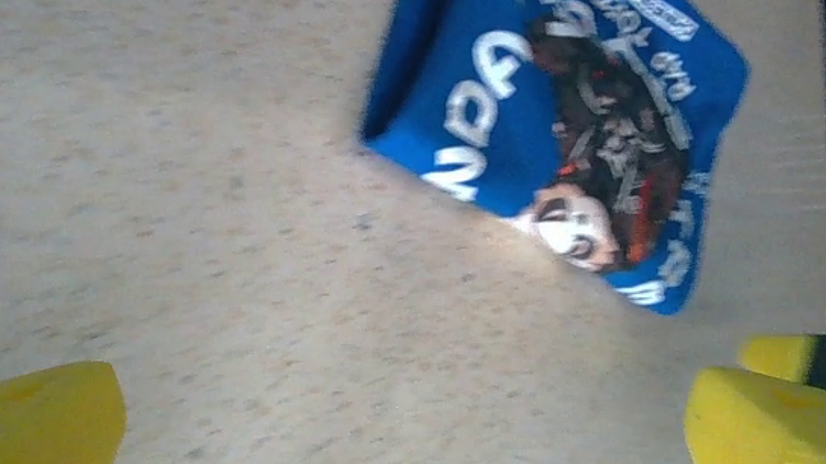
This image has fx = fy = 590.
Question: What's the camera's distance to the blue cloth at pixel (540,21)?
A) 3.6 cm B) 14.9 cm C) 7.3 cm D) 30.5 cm
Answer: D

Question: With a tolerance of 5 cm, is the gripper pointed at the blue cloth?
A) Yes B) No
Answer: B

